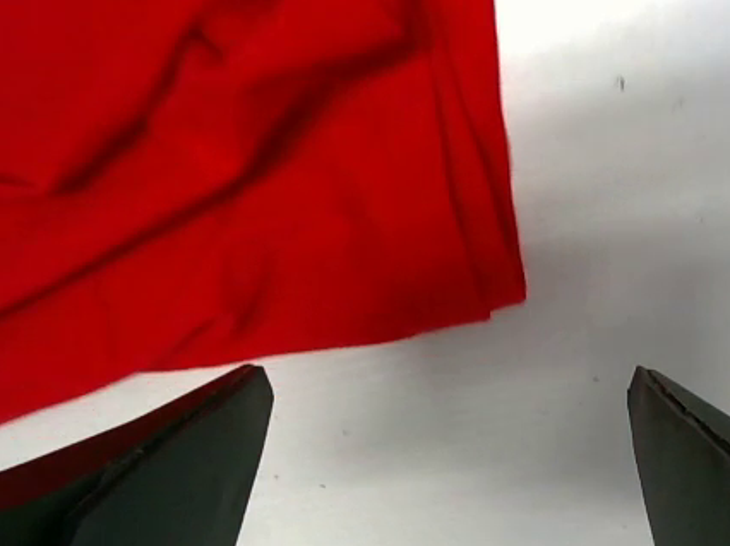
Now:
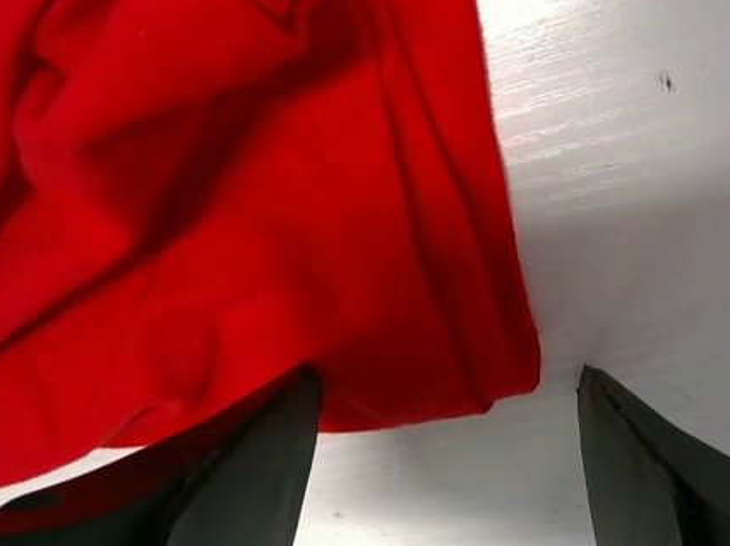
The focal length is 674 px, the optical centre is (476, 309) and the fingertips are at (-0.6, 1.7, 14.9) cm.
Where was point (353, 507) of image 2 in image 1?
[360, 427]
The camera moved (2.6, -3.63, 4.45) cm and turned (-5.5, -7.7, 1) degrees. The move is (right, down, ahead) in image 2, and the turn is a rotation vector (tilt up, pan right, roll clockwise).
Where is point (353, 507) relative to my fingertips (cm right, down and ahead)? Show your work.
In image 1: (360, 427)
Lens distortion: small
Corrected for the turn = (360, 427) rotated by (5.5, 7.7, -1) degrees = (454, 361)
Disparity in y = 361 − 507 = -146 px
Pixels from centre = 361 − 309 = 52 px
Depth = (focal length × move down − pixels from centre × move ahead) / disparity = (674 × (-3.63) − 52 × 4.45) / (-146) = (-2446.62 − 231.4) / (-146) = -2678.02 / (-146) = 18.3 cm
Right of the camera = (x − centre x) × depth / focal length = (353 − 476) × 18.3 / 674 = -3.3 cm
Down from the camera = (y − centre y) × depth / focal length = (507 − 309) × 18.3 / 674 = 5.4 cm
From the fingertips = (right, down, depth) − fingertips = (-3.3, 5.4, 18.3) − (-0.6, 1.7, 14.9) = (-2.7, 3.7, 3.4) cm
Would the fingertips close on that exact spot? no
